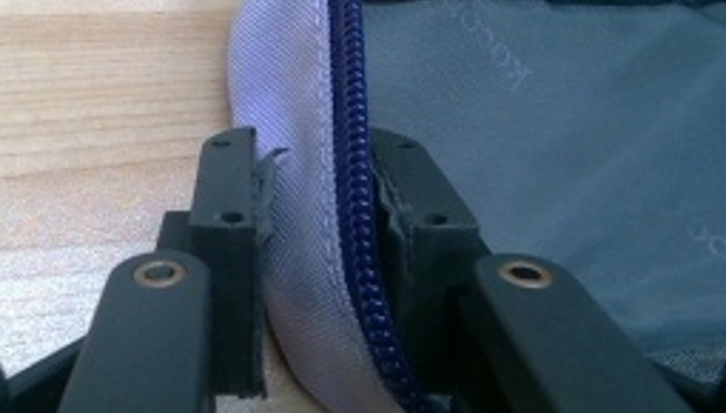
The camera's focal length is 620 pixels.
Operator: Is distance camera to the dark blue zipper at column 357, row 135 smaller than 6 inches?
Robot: yes
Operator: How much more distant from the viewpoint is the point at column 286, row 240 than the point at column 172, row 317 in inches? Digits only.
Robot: 1.0
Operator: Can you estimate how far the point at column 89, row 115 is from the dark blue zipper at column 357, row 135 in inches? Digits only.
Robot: 2.3
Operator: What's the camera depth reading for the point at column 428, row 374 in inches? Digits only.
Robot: 3.2
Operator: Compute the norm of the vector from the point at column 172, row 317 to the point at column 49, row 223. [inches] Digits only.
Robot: 2.0
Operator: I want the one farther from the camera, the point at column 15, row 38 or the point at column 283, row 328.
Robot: point at column 15, row 38
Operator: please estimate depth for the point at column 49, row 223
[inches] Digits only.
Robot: 4.0
